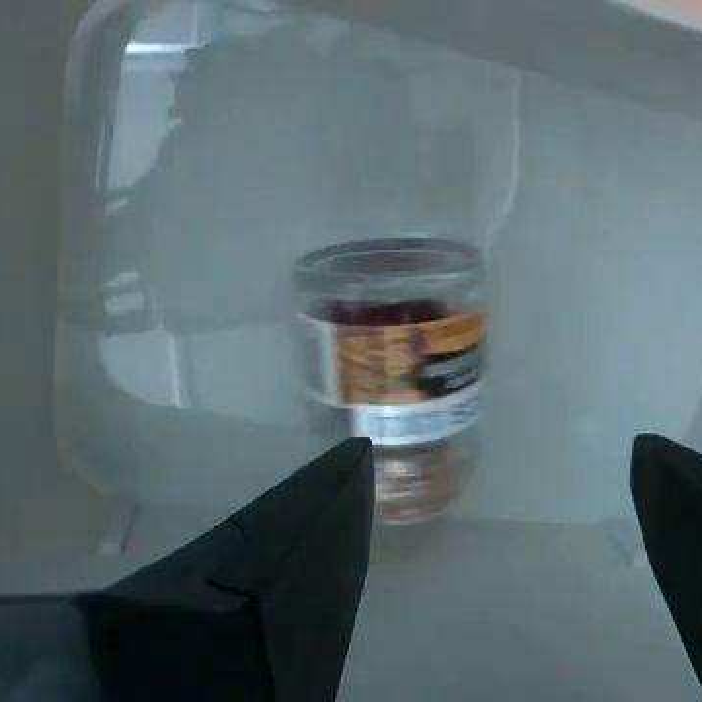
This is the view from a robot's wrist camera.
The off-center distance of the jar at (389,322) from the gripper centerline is 0.9in left.
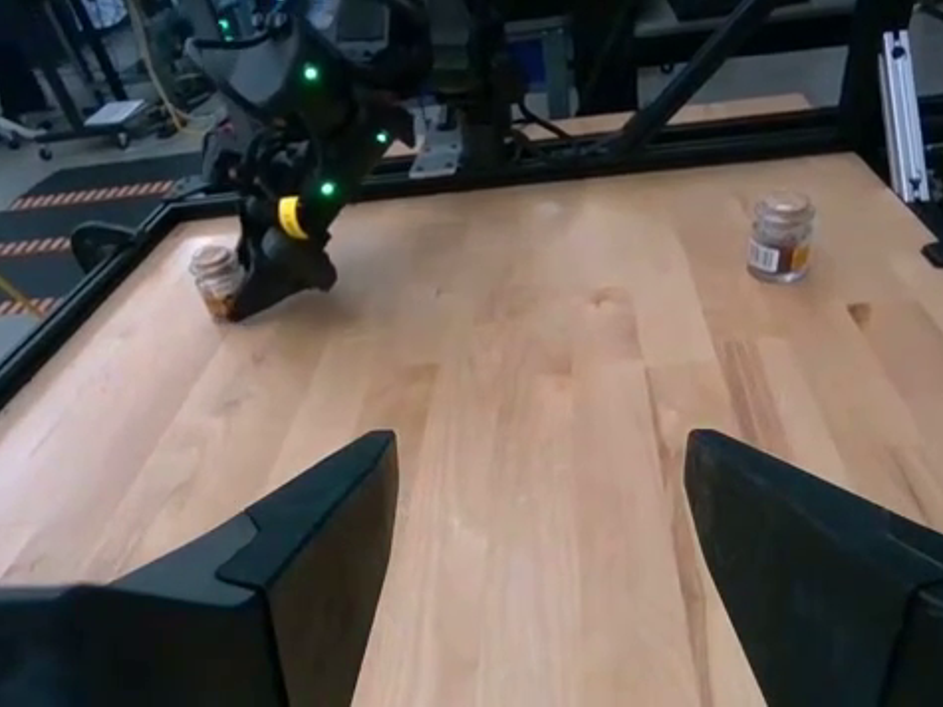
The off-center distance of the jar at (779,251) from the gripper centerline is 8.1in right.
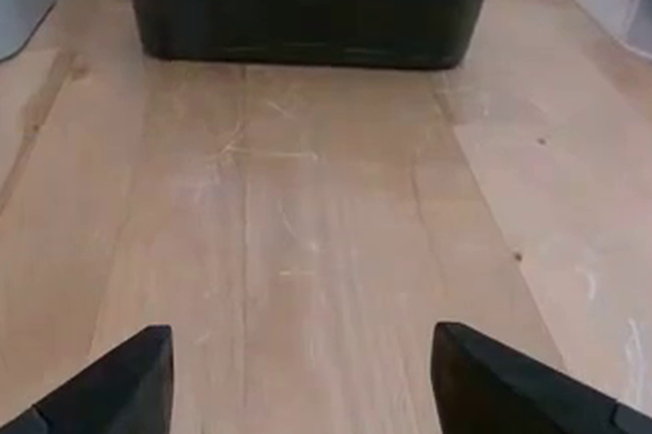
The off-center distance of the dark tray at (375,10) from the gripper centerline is 2.2in right.
